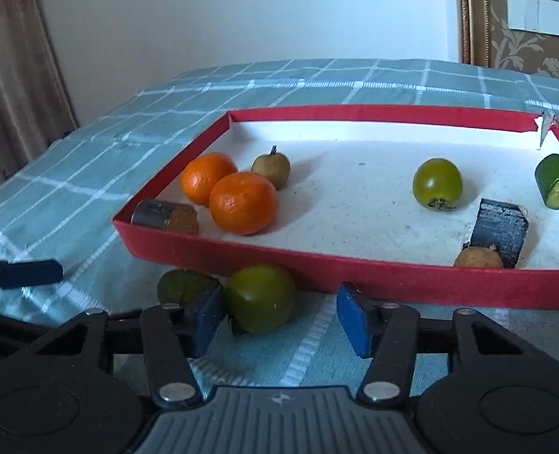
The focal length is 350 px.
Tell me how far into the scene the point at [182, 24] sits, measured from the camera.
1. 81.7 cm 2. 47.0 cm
1
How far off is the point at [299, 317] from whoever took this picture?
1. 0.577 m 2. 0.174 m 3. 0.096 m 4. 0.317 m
2
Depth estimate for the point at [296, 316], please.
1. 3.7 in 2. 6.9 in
2
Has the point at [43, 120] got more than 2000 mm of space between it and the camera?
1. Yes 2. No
2
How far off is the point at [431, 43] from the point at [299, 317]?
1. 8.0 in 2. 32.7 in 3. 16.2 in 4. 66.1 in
2
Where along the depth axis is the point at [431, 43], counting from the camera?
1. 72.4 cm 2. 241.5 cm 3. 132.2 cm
1
